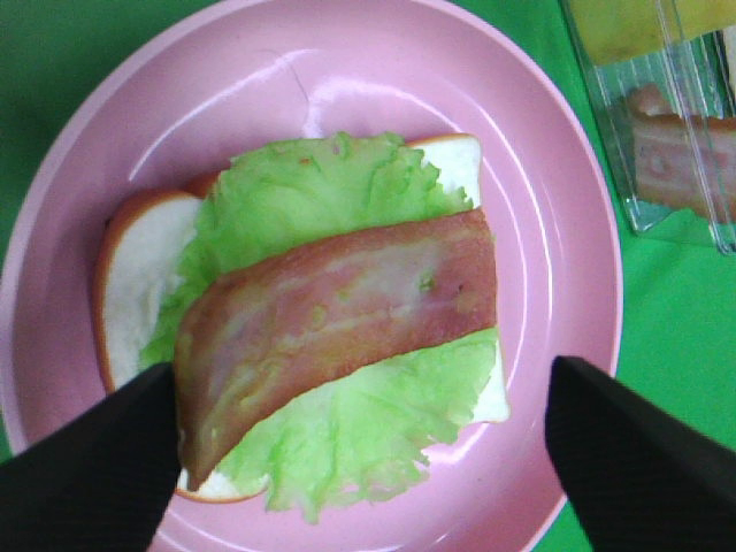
Tell me the sideways offset of the bacon at <288, 324> relative to the end effector. A rough figure will do.
19 mm left, roughly.
What's the forward offset of the bacon at <288, 324> from the fingertips along the tool axis? A rough figure will do.
The bacon at <288, 324> is 26 mm ahead.
Should the TCP slide left or right to align with the plate at <246, 75>?
Confirmed: left.
How much does the wrist need to advance for the fingertips to be even with the plate at <246, 75>? A rough figure will do.
78 mm forward.
